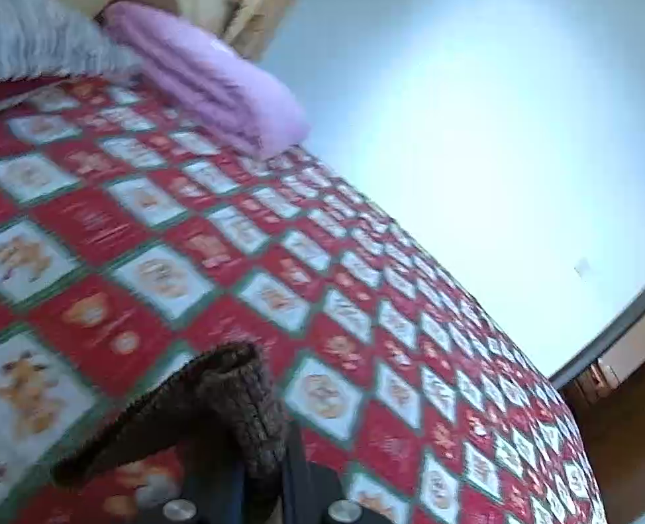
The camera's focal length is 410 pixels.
How far is the spot at pixel 316,311 to the patterned quilt at pixel 8,275, in cm? Tell me briefly. -> Straight line: 33.1 cm.
In the actual world, the spot at pixel 529,515 is how far from the spot at pixel 347,95, in cm? Tell me briefly. -> Roughly 180.1 cm.
the depth at the patterned quilt at pixel 8,275, in cm? Tell me briefly. -> Around 22.0 cm.
